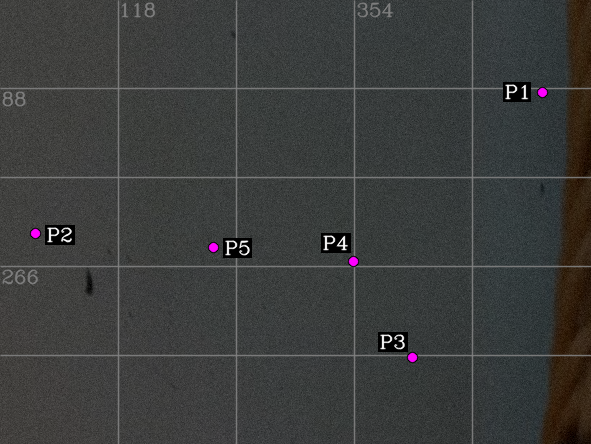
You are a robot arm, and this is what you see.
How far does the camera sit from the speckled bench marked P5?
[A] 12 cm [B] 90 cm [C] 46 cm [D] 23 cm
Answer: D
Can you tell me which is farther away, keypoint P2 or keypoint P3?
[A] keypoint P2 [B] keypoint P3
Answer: B
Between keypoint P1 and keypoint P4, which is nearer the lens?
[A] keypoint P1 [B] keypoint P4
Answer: B
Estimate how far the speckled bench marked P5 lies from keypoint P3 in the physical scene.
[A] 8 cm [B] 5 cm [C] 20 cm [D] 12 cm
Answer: A
